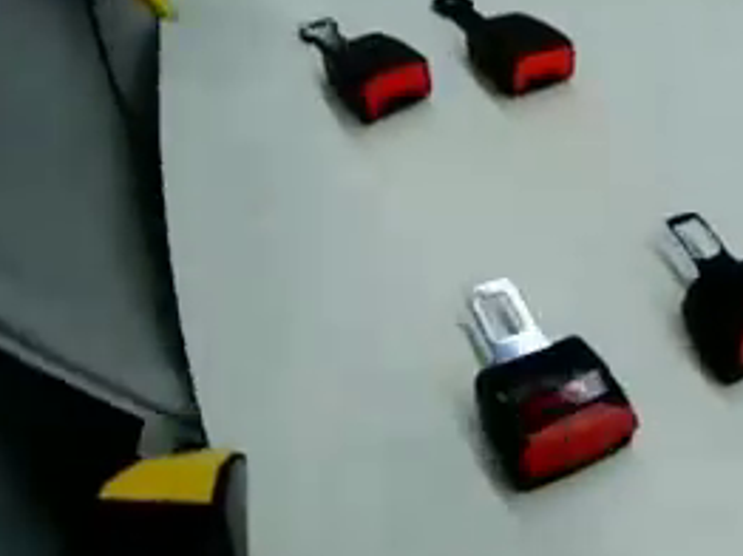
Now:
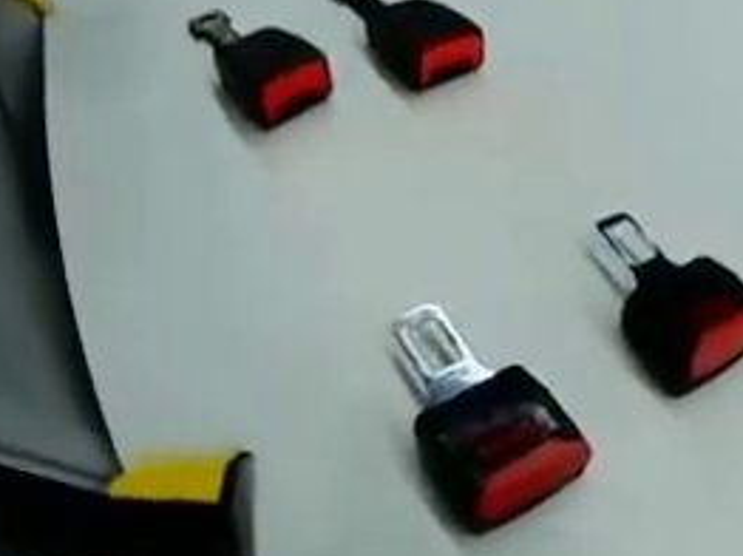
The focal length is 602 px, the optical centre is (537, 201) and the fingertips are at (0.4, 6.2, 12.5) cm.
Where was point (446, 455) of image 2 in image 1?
[502, 413]
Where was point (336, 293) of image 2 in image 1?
[416, 272]
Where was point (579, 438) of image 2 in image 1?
[628, 407]
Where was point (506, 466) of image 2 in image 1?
[555, 426]
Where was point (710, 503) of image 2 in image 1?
out of view
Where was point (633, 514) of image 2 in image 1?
[680, 488]
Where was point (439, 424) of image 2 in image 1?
[498, 383]
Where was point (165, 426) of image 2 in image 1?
[243, 381]
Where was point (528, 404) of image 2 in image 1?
[583, 372]
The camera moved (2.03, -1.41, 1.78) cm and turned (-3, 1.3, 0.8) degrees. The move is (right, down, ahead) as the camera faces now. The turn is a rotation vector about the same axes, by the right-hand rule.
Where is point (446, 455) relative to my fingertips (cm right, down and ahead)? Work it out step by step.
Match in image 1: (502, 413)
Lens distortion: too large to triangulate
Estimated depth: about 18.3 cm
Right of the camera: about -3.0 cm
Down from the camera: about 8.3 cm
From the fingertips = (right, down, depth) - fingertips = (-3.0, 8.3, 18.3) - (0.4, 6.2, 12.5) = (-3.4, 2.1, 5.8) cm
Between the fingers? no
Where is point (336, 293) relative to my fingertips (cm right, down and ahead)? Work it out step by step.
Match in image 1: (416, 272)
Lens distortion: too large to triangulate
Estimated depth: about 24.5 cm
Right of the camera: about -8.6 cm
Down from the camera: about 3.9 cm
From the fingertips = (right, down, depth) - fingertips = (-8.6, 3.9, 24.5) - (0.4, 6.2, 12.5) = (-9.0, -2.3, 12.0) cm
Between the fingers? no
